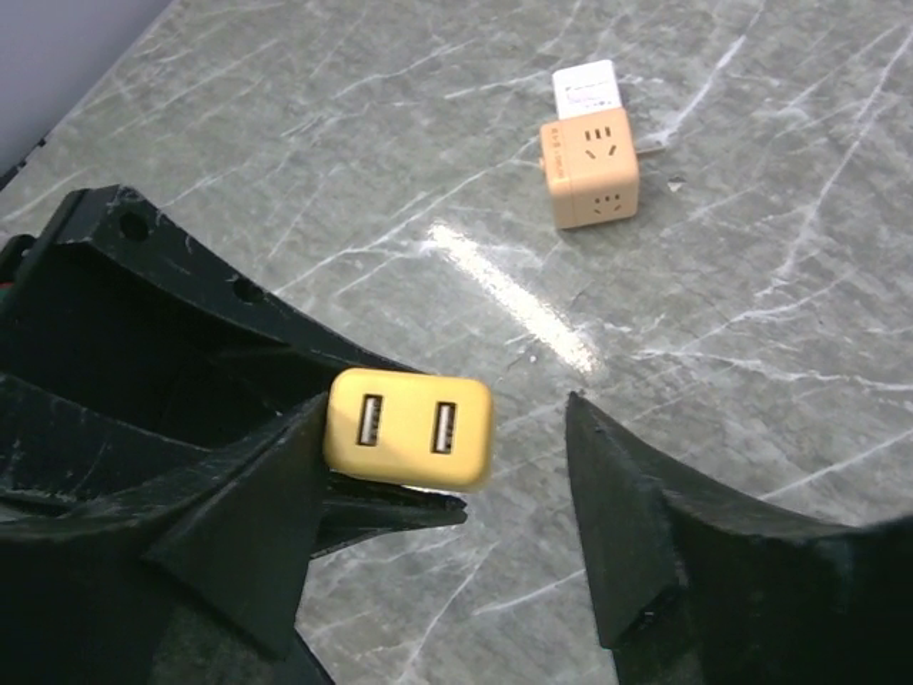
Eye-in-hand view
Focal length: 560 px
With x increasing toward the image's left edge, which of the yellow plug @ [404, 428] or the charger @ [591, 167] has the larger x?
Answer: The yellow plug
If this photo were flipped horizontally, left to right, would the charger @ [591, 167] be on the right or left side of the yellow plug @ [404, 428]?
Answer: Left
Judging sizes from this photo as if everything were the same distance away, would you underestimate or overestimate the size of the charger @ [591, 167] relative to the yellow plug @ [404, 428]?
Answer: Underestimate
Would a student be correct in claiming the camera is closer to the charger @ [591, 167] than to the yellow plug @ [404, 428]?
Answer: No
